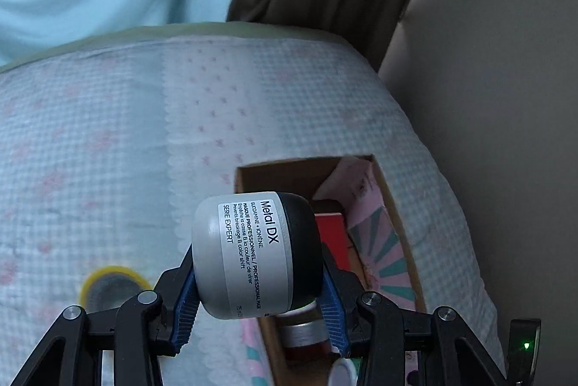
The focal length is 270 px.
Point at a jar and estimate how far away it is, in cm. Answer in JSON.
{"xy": [256, 253], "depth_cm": 8.7}
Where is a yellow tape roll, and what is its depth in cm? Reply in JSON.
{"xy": [112, 284], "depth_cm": 26.7}
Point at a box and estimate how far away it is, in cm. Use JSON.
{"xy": [398, 219], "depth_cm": 26.5}
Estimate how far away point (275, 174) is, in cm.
28.9
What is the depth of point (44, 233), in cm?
27.3
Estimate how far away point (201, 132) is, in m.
0.396
